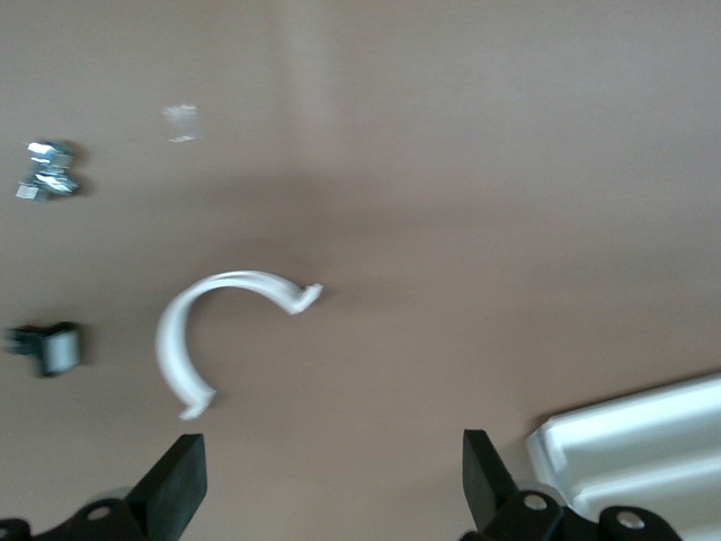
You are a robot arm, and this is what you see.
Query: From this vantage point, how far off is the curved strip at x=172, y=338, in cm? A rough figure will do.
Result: Around 44 cm
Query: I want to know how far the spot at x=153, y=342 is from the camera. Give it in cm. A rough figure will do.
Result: Around 46 cm
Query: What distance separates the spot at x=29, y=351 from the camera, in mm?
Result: Around 440 mm
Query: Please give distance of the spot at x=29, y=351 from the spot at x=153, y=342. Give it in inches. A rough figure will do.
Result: Around 5 in
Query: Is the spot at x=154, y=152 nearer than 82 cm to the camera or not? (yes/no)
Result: Yes
